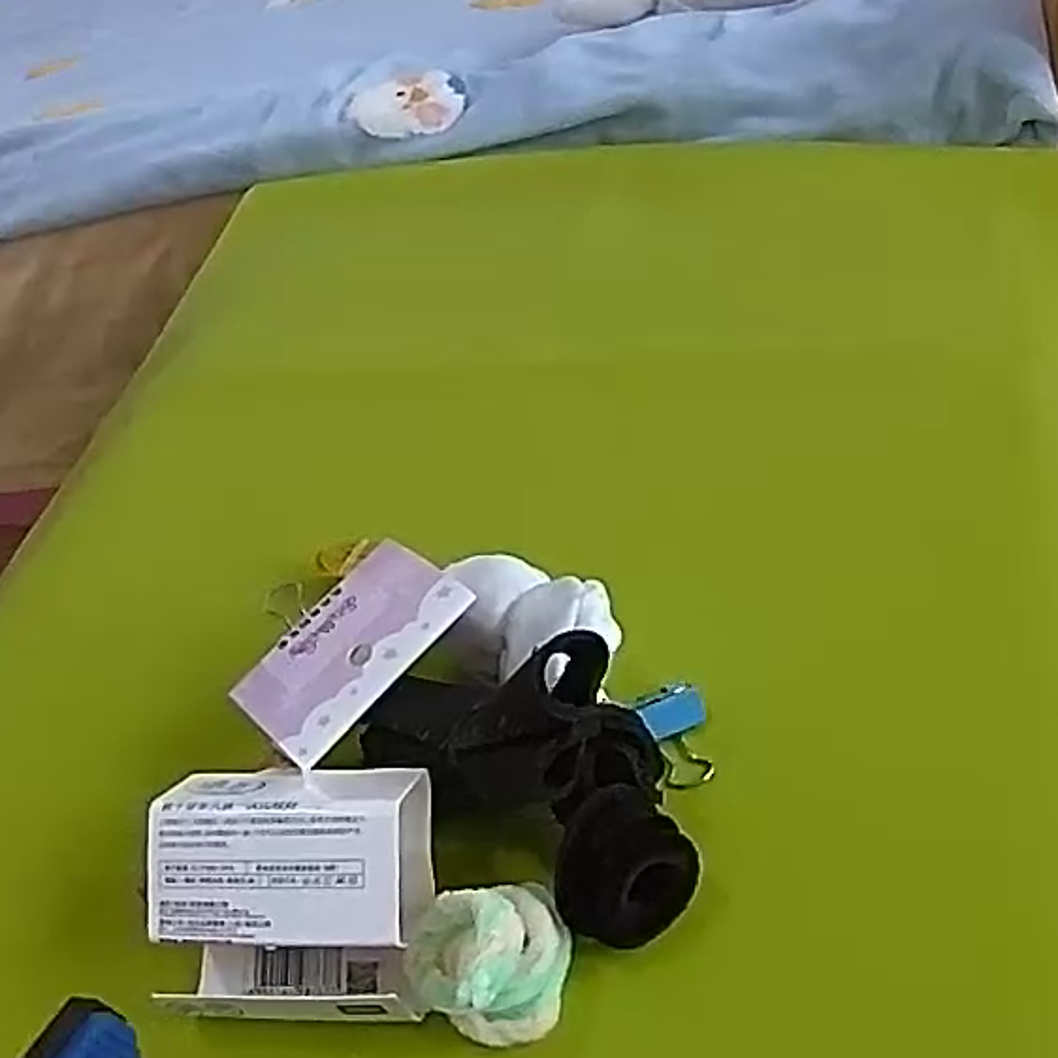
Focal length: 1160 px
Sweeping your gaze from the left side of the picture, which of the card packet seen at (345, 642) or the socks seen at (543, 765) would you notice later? the socks
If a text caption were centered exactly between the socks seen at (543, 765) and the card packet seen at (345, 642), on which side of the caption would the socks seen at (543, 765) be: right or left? right
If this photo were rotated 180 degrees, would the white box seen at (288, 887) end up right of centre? yes
